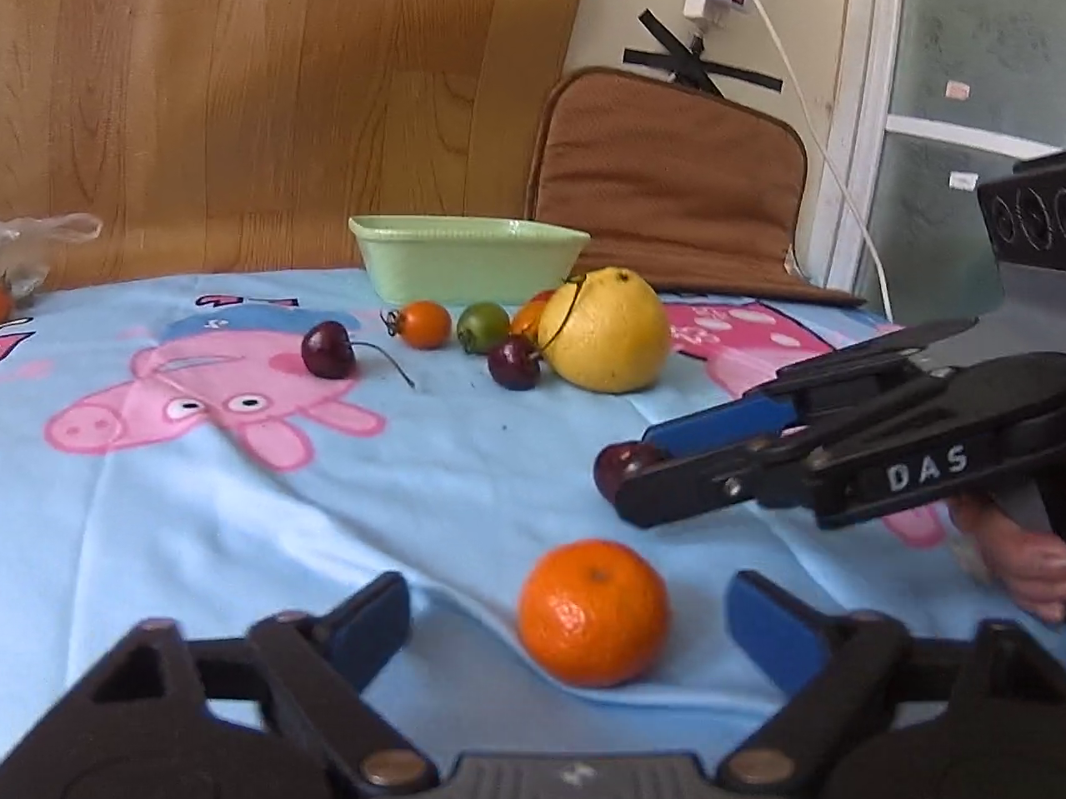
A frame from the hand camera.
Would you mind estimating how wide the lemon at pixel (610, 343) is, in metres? 0.063 metres
